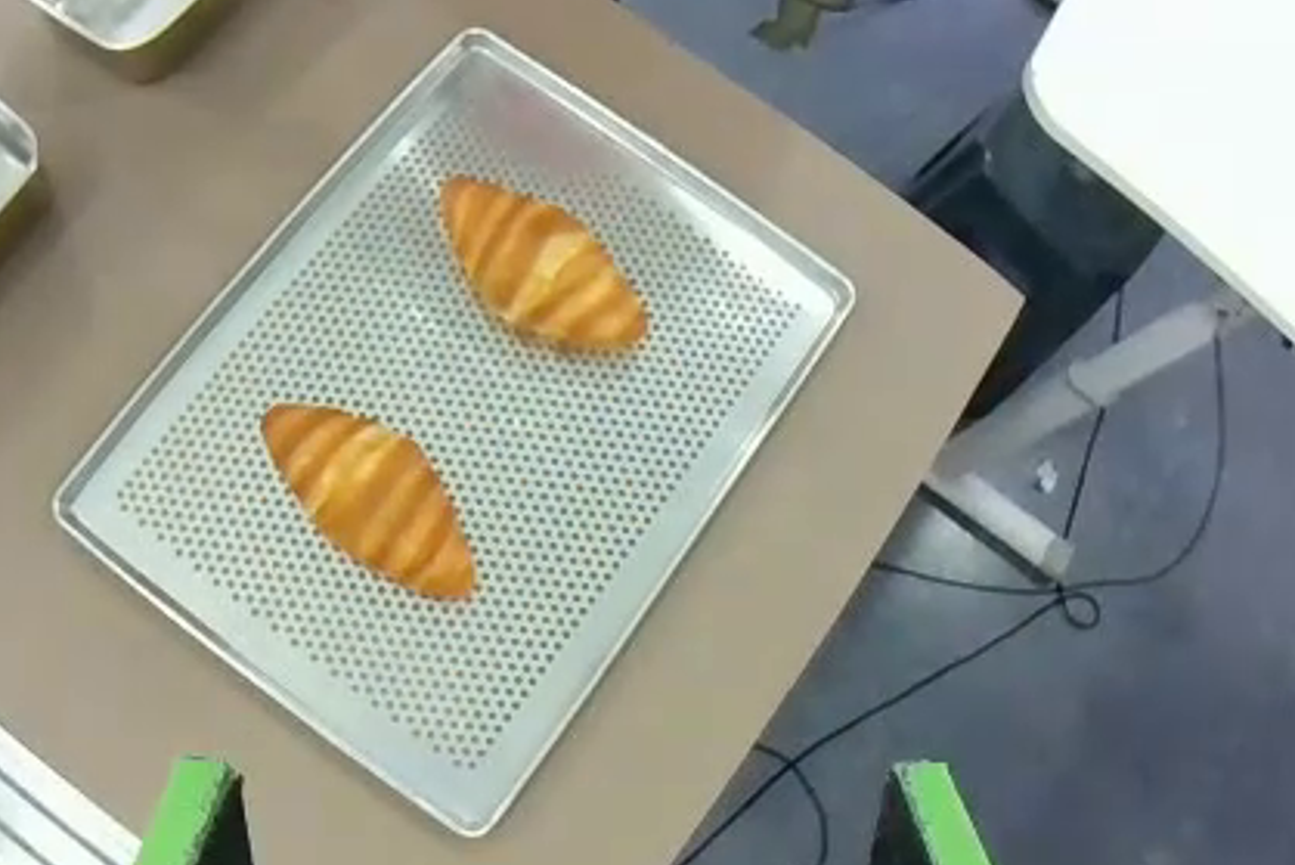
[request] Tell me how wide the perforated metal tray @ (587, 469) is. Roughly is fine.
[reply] 309 millimetres
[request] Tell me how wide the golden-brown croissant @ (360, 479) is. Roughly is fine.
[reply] 68 millimetres
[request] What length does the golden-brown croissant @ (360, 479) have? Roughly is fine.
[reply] 125 millimetres
